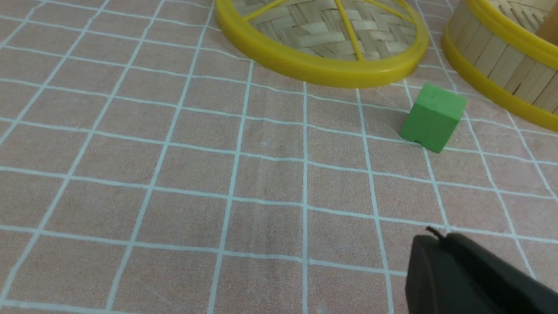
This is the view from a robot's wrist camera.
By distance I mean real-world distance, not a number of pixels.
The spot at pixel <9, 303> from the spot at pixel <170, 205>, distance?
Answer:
9.2 centimeters
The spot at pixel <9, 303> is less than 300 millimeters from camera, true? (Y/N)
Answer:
Y
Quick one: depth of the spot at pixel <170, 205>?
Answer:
24.7 centimeters
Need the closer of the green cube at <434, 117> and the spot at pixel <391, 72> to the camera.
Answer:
the green cube at <434, 117>
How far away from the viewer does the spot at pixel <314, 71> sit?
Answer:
35.2 centimeters
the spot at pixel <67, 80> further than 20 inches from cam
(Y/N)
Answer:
N
